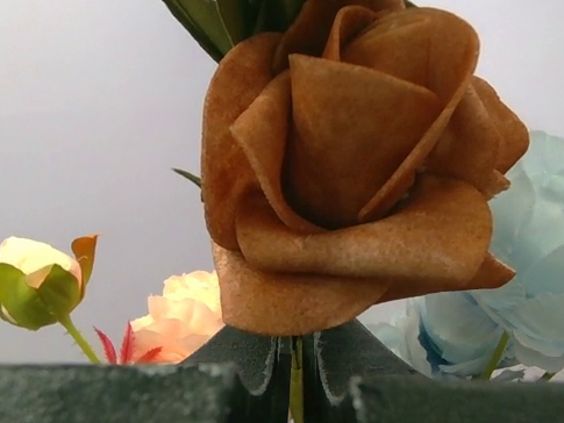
Report the depth value at the surface at column 379, row 138.
a) 11.4cm b) 7.3cm
Answer:
b
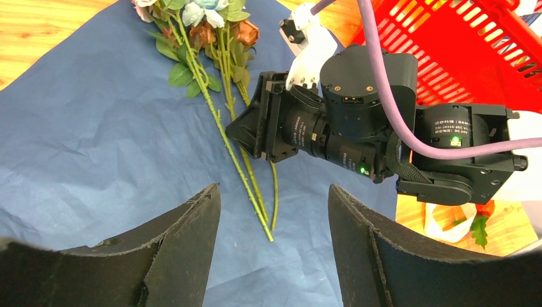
Report the depth value at the surface at column 97, row 209.
a) 17.9cm b) 28.0cm
Answer:
b
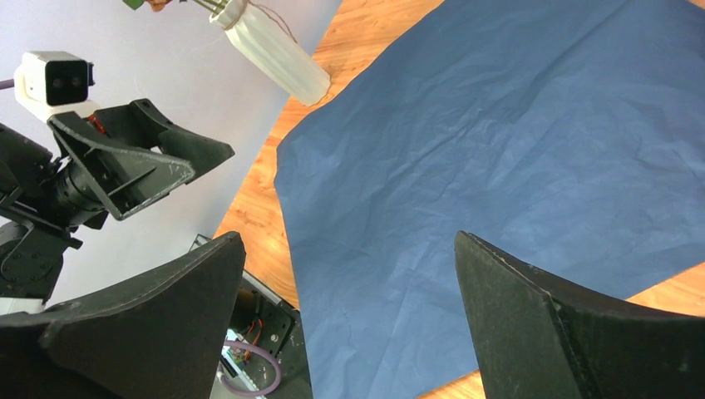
Report the depth value at the surface at column 426, row 69.
a) 27.9cm b) 13.7cm c) 56.8cm
Answer:
c
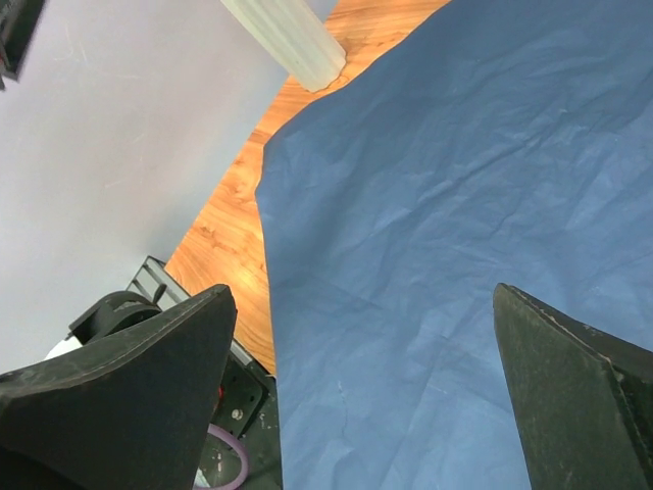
Report the depth value at the surface at column 7, row 229.
a) 40.7cm b) 63.4cm c) 26.2cm d) 98.6cm
Answer:
b
